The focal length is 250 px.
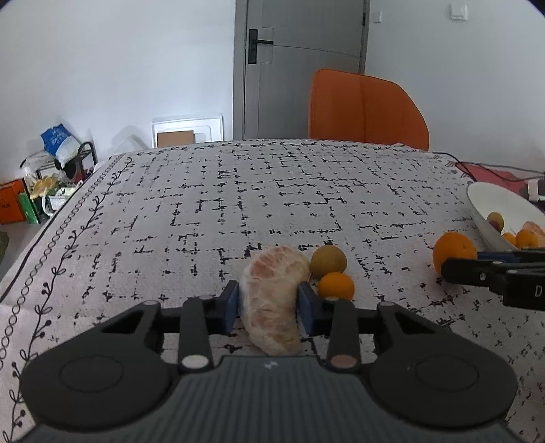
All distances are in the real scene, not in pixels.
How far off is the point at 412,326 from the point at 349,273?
11.3 centimetres

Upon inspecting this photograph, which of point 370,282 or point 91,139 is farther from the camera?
point 91,139

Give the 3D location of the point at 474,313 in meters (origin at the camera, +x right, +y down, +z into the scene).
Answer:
(0.167, 0.071, 0.149)

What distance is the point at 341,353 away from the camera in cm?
6.3

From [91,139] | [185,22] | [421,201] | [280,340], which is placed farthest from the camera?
[91,139]

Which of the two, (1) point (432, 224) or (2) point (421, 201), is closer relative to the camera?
(1) point (432, 224)

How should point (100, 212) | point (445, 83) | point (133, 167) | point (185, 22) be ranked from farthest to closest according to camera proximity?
point (185, 22) > point (445, 83) > point (133, 167) > point (100, 212)

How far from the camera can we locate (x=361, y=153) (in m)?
0.423

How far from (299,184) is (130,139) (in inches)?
57.02

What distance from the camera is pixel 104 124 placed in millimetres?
1329

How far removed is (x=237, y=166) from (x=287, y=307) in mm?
248

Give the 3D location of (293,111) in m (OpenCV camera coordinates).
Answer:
(0.151, -0.766, 1.546)

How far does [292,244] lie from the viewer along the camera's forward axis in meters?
0.211

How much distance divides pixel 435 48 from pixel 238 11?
3.666 ft

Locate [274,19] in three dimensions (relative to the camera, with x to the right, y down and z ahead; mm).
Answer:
(26, -1272, 1162)

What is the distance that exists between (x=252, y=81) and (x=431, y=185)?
4.582 feet

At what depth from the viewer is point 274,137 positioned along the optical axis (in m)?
1.629

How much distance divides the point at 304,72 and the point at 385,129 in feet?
3.139

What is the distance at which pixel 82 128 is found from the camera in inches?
50.85

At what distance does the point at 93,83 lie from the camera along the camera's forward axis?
114.5cm

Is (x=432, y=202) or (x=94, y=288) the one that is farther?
(x=432, y=202)

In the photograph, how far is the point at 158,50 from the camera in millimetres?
1151

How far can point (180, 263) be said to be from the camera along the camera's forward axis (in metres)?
0.184
